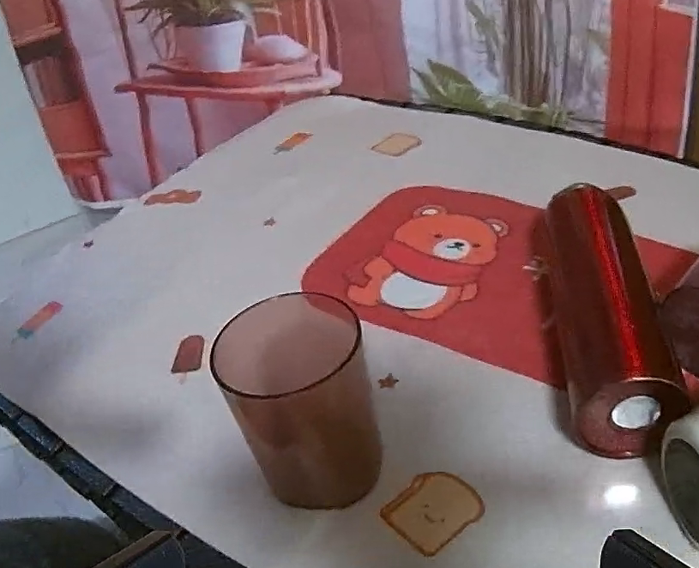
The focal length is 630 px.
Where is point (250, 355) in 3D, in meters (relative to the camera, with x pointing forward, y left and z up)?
(0.290, 0.045, -0.032)

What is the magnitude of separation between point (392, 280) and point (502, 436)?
0.153 m

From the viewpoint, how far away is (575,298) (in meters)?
0.332

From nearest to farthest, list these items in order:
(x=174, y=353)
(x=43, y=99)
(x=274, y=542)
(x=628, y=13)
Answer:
1. (x=274, y=542)
2. (x=174, y=353)
3. (x=628, y=13)
4. (x=43, y=99)

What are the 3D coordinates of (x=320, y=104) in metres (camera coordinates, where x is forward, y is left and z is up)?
(0.726, 0.035, 0.210)

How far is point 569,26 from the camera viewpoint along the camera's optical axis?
27.63 inches

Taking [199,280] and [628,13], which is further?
[628,13]

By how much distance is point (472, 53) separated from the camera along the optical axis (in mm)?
789

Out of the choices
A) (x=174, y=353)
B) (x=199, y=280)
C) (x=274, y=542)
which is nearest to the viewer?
(x=274, y=542)

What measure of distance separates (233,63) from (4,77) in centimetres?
85.9

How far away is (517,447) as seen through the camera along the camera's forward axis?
1.025 ft

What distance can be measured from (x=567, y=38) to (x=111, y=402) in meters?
0.650

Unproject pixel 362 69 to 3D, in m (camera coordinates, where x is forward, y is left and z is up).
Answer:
(0.882, -0.015, 0.309)

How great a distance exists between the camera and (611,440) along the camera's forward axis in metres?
0.290

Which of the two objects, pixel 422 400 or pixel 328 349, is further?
pixel 422 400

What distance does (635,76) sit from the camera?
0.700m

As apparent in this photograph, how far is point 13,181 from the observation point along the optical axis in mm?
1582

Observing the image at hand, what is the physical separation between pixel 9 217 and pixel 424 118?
1445 millimetres

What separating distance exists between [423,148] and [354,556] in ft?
1.358

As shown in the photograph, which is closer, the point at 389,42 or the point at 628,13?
the point at 628,13

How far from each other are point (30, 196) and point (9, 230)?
13.5 centimetres

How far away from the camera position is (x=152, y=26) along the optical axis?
967mm

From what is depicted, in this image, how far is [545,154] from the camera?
0.560 meters
